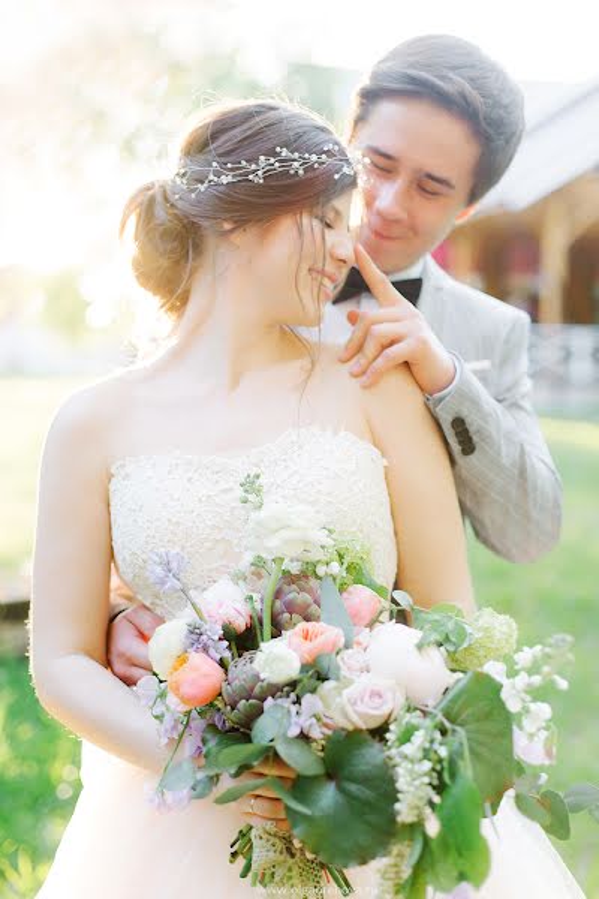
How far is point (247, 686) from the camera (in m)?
2.010
